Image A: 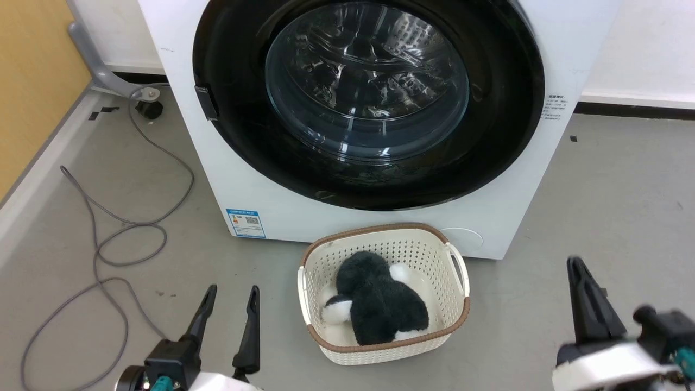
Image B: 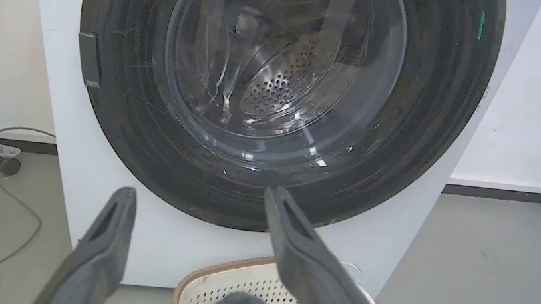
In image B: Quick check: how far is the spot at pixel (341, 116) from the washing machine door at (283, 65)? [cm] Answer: 11.8
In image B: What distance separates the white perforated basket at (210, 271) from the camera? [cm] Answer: 52.3
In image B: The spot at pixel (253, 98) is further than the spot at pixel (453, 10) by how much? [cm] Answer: 9.4
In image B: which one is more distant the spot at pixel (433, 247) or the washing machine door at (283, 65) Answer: spot at pixel (433, 247)
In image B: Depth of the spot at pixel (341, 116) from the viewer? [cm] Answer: 52.3
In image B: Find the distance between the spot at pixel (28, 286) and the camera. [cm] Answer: 56.0
